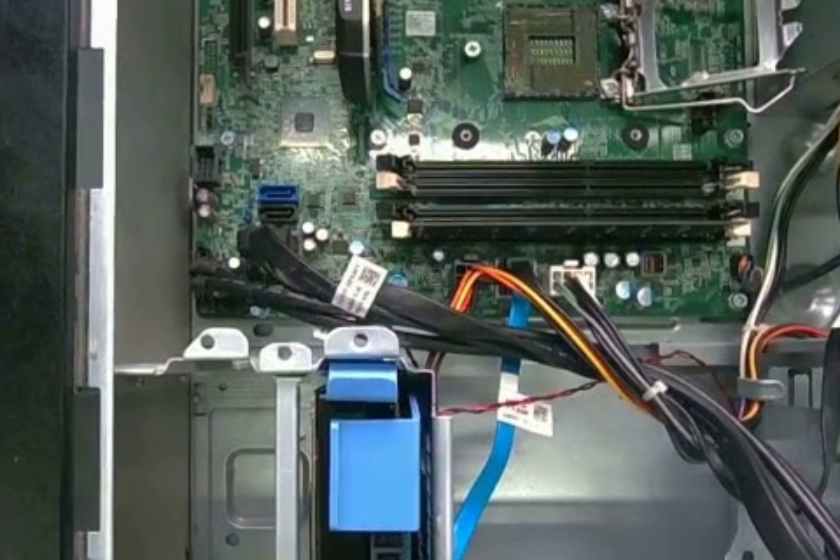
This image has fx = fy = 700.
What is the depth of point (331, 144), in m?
0.307
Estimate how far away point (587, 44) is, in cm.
30.6
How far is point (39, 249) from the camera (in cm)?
14.9
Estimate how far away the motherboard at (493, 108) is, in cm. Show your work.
Physical span ≈ 24.1 cm
Edges: (197, 102), (746, 114)
Apparent span = √((746 − 197)² + (114 − 102)²) = 549 px
Depth = focal length × physical span / apparent span = 700 × 24.1 / 549 = 30.7 cm
